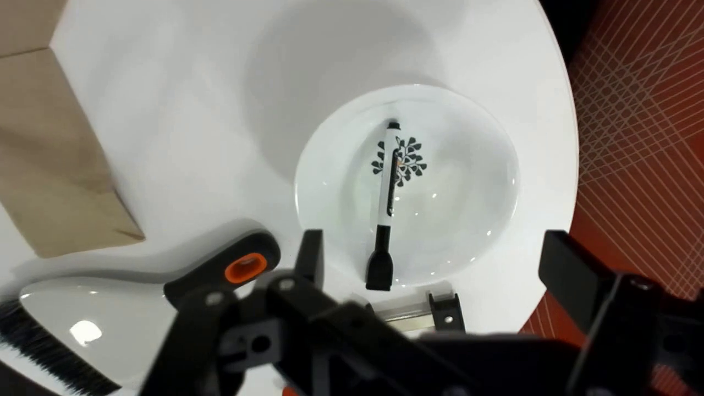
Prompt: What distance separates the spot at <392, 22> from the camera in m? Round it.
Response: 0.27

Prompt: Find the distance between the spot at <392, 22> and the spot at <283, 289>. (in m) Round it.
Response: 0.22

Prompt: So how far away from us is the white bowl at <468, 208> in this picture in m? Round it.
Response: 0.31

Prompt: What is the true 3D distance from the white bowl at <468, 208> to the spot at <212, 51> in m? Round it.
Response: 0.22

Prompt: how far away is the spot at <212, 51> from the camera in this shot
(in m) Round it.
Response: 0.28

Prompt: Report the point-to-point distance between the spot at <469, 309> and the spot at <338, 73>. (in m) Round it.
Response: 0.25

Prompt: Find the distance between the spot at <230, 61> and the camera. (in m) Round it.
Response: 0.28

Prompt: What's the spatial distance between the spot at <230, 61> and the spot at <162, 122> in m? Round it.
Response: 0.07

